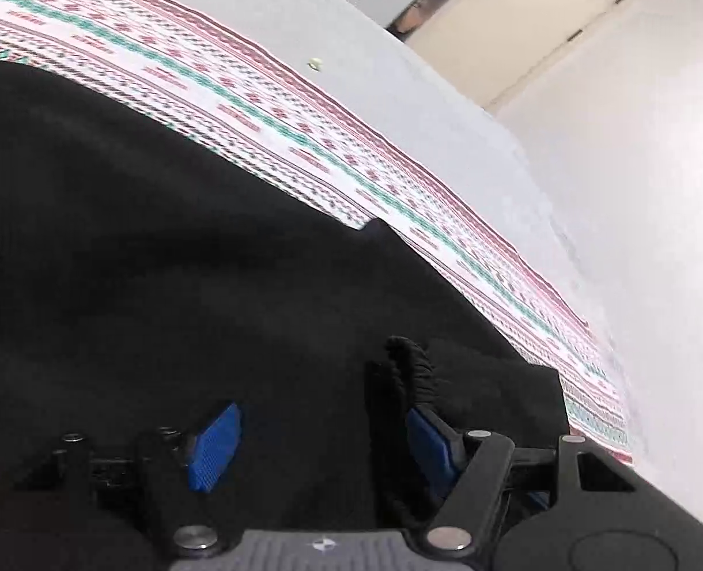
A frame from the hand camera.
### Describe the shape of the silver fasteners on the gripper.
The silver fasteners are round.

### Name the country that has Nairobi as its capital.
Nairobi is the capital of Kenya.

### For the spot at (546, 258) and the spot at (545, 64), which is farther from the camera?
the spot at (545, 64)

### what's the real distance the spot at (293, 52) to the point at pixel (683, 208)
Report lengths in mm.
1684 millimetres

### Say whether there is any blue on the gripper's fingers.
Yes, there is.

### Give the depth of the spot at (574, 57) relative to the camera. Report lengths in mm.
2248 millimetres

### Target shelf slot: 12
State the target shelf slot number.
Slot 12

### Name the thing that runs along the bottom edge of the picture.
A robot gripper

### distance the point at pixel (337, 36) and the spot at (466, 231)
Report lengths in mm.
462 millimetres

